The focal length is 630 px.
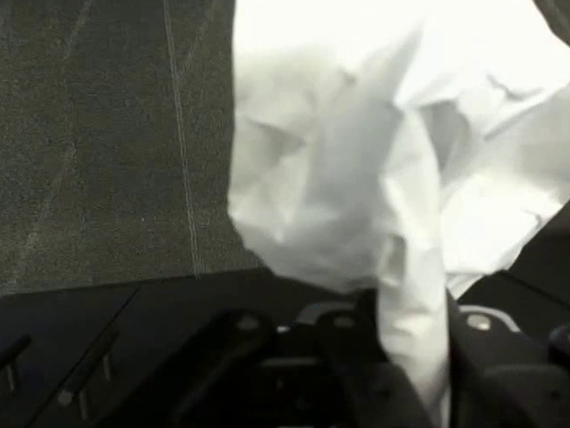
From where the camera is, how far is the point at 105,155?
95.5 centimetres

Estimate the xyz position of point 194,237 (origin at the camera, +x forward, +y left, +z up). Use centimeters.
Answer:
(97.3, 14.0, -3.6)

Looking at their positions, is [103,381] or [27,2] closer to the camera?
[103,381]

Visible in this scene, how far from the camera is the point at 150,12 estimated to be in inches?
36.94

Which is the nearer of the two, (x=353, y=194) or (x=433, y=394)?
(x=433, y=394)

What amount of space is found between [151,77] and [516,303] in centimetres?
61.4

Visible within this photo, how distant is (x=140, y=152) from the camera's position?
3.140 ft

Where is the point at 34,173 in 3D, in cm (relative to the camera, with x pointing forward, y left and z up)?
(95.2, 37.7, 6.1)

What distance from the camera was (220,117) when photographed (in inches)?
37.73

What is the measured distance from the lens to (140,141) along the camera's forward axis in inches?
37.63

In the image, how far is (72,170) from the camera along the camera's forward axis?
0.95 meters

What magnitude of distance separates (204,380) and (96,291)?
0.81 meters

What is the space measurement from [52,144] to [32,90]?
8.5 centimetres

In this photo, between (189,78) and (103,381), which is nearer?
(103,381)

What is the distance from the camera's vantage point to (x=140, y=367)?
527 millimetres

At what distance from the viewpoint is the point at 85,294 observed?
852 millimetres

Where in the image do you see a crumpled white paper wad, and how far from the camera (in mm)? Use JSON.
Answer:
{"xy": [391, 100], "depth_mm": 112}

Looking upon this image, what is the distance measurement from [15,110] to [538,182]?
937 millimetres
